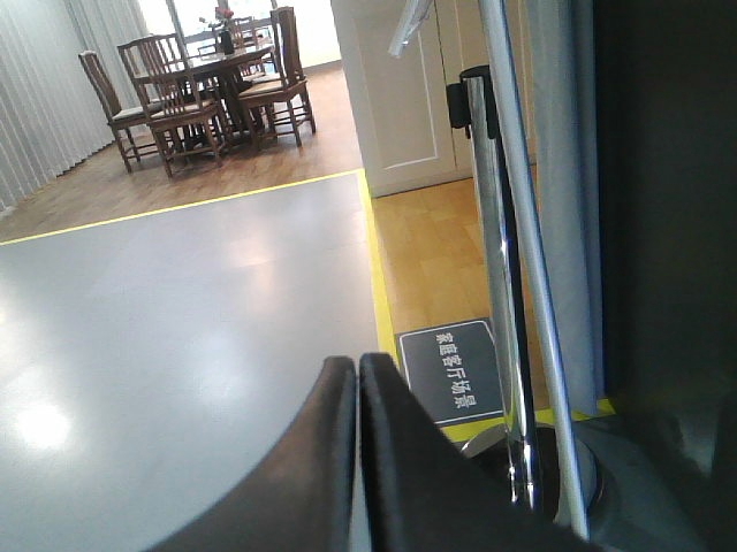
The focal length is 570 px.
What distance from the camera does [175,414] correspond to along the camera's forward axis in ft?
5.68

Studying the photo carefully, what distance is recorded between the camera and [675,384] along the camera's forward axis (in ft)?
3.20

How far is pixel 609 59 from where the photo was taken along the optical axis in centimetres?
89.2

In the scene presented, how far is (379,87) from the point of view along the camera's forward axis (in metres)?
2.69

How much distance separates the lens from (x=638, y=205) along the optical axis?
91.6cm

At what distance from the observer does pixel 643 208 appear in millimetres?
911

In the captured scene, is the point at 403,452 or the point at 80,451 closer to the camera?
the point at 403,452

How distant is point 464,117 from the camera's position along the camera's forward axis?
3.072 feet

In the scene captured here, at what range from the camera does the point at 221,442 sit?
157.6cm

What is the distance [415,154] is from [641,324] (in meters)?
1.92

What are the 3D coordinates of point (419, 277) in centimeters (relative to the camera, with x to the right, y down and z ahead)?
(24.3, 10.6, 212.7)

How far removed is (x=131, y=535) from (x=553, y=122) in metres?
1.30

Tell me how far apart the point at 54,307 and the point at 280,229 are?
111.4cm

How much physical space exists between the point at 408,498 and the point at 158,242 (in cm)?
325.6

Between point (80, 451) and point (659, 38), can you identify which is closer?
point (659, 38)

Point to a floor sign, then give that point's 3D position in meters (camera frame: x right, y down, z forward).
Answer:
(451, 370), at (0.273, 0.342, 1.598)

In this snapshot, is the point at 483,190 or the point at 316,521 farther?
the point at 483,190

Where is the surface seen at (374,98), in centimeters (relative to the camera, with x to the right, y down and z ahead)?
(9.6, -72.7, 273.0)
